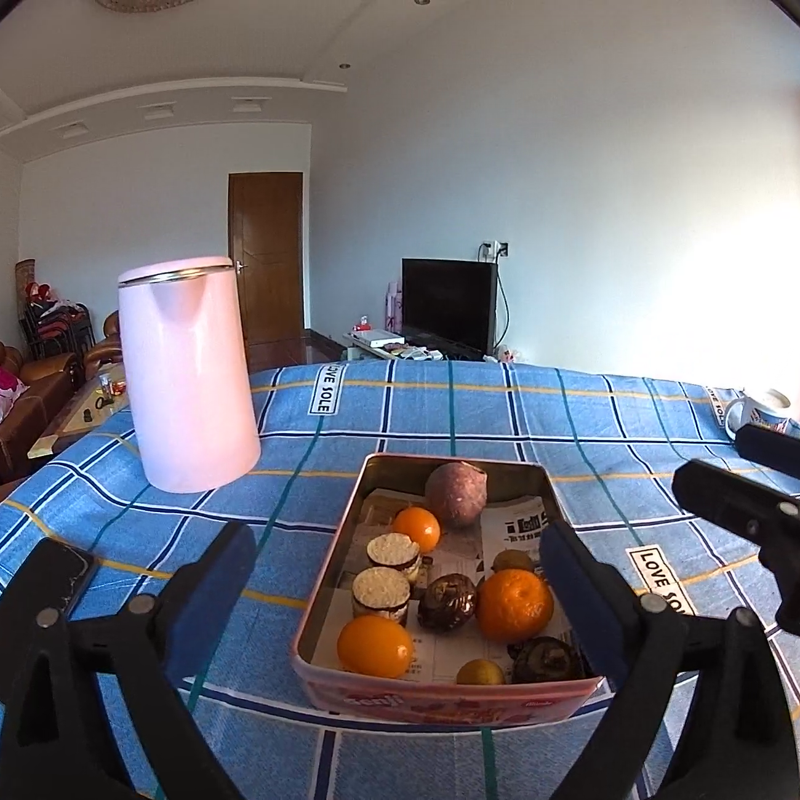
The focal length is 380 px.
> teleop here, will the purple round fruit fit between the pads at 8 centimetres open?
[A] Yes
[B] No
[A]
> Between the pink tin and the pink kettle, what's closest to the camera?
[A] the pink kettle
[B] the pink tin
[B]
